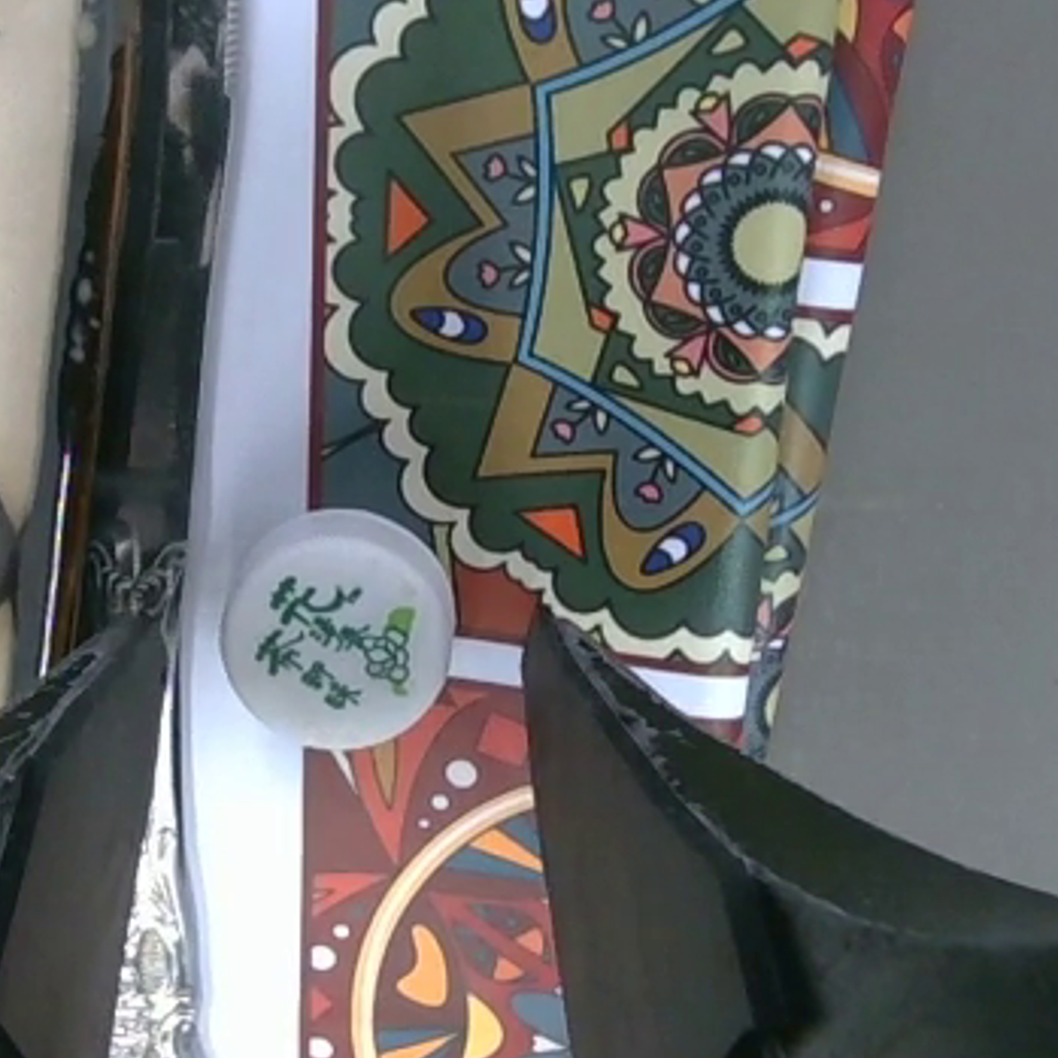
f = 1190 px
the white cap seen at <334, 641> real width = 2.9 centimeters
